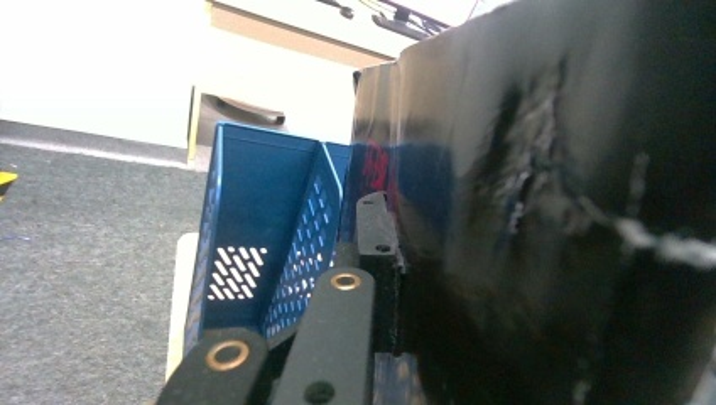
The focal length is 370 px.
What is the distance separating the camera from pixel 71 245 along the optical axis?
3.567 feet

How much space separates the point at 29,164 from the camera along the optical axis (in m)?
1.255

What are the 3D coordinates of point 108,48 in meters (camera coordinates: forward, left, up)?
(1.222, 0.842, 0.520)

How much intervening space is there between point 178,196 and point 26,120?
1.900ft

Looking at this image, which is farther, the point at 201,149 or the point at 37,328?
the point at 201,149

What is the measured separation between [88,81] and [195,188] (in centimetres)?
50.6

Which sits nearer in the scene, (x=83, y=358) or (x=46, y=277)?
(x=83, y=358)

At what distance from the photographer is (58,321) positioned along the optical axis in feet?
3.012

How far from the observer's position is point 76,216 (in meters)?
1.166

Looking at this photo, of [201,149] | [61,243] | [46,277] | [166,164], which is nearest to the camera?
[46,277]

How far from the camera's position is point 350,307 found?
2.53 inches

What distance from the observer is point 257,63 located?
55.90 inches

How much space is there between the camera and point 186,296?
1.480 feet

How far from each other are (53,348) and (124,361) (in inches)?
6.27

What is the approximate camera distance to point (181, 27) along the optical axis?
1.239 meters

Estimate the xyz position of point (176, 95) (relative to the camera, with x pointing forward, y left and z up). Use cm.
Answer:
(139.0, 69.7, 40.9)

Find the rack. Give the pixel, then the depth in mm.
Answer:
(254, 228), 355 mm

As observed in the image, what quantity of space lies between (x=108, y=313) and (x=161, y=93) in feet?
2.660
